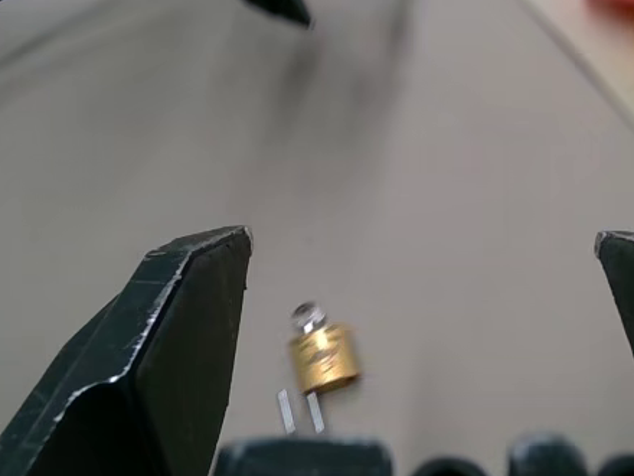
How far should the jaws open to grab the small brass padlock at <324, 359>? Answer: 2.5 cm
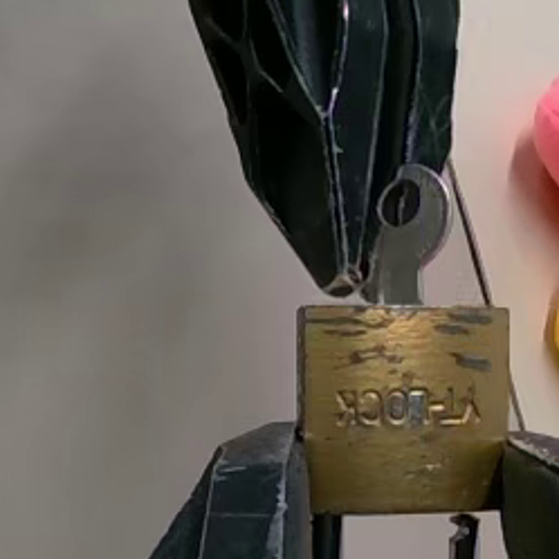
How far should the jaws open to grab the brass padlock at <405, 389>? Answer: 2.6 cm
